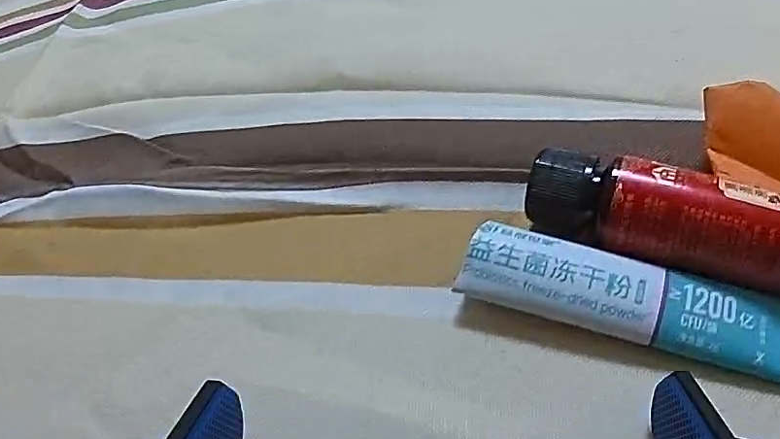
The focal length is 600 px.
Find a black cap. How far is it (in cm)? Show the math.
Position in the image: (563, 189)
Edge pixels: (526, 186), (600, 199)
Apparent span = √((600 − 526)² + (199 − 186)²) = 75 px
True span ≈ 1.8 cm
Distance from the camera = focal length × true span / apparent span = 600 × 1.8 / 75 = 14.4 cm
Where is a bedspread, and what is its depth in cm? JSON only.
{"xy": [223, 142], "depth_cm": 18.4}
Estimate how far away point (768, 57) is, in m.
0.19
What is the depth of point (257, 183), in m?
0.17
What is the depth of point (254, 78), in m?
0.20
